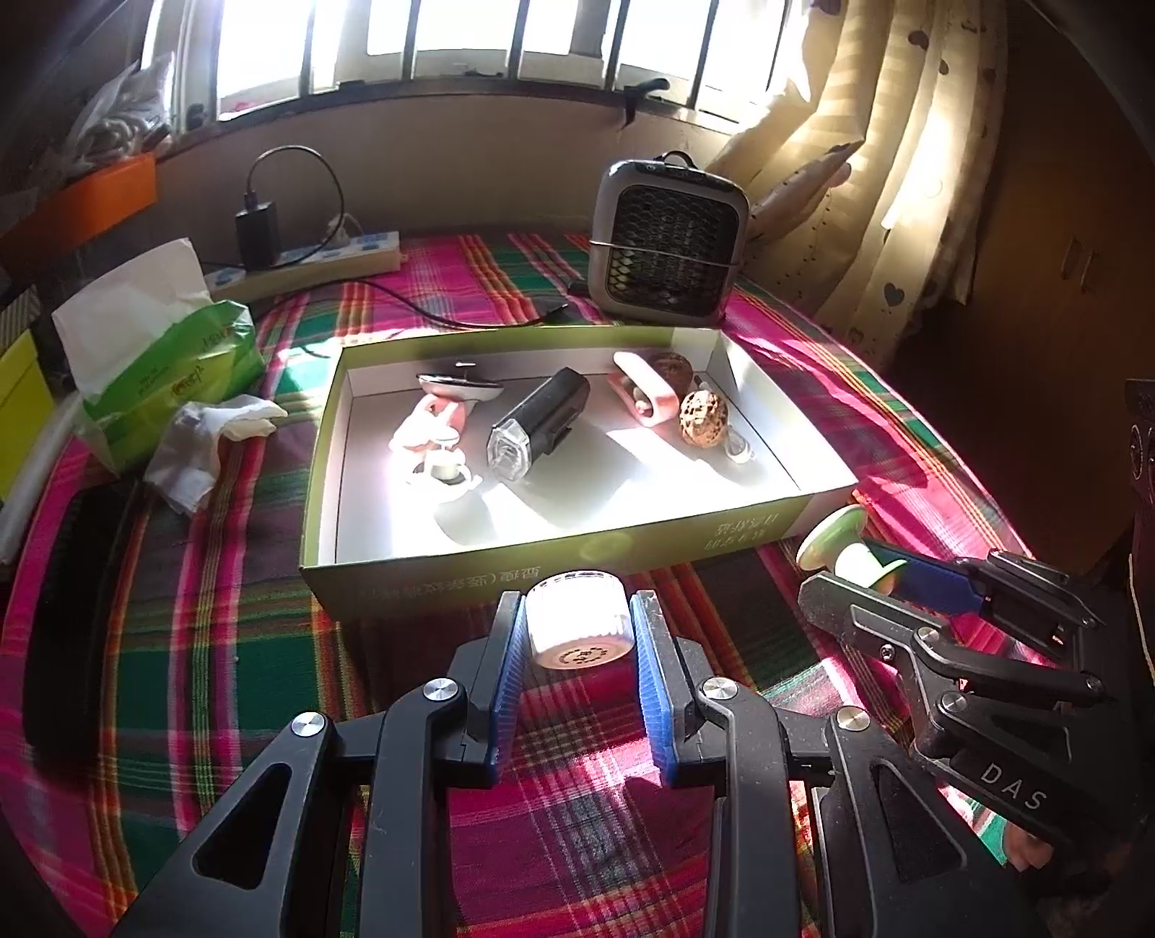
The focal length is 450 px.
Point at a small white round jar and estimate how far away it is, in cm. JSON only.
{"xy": [575, 618], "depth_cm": 10.5}
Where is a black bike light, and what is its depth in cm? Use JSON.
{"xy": [538, 426], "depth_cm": 19.8}
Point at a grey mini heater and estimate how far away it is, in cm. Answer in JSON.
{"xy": [665, 239], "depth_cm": 29.1}
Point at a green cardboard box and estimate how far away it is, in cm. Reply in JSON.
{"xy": [504, 577], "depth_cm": 14.9}
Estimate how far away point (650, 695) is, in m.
0.08
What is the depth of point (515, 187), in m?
0.50
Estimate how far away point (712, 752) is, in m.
0.07
